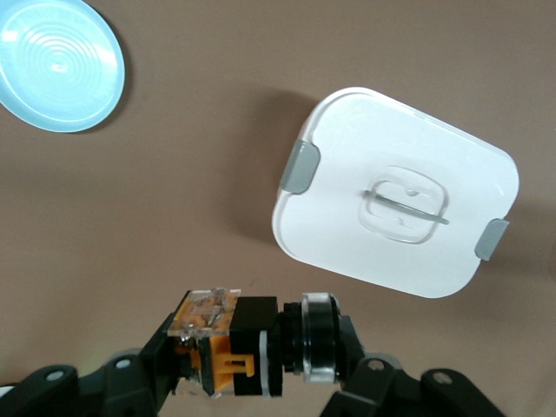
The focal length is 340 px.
Operator: I need to know which of the surface at (x=277, y=356) and the surface at (x=375, y=313) is farther from the camera.
Robot: the surface at (x=375, y=313)
Operator: The black orange switch seen at (x=248, y=343) and the surface at (x=78, y=400): which is further from the camera?
Robot: the black orange switch seen at (x=248, y=343)
Operator: For the surface at (x=528, y=56) and the surface at (x=317, y=363), which is farther from the camera?
Robot: the surface at (x=528, y=56)
Operator: Is the surface at (x=365, y=170) in excess of 800 millimeters from the lens? (Y/N)
Robot: N
Operator: depth of the surface at (x=251, y=319)
Robot: 128 millimeters
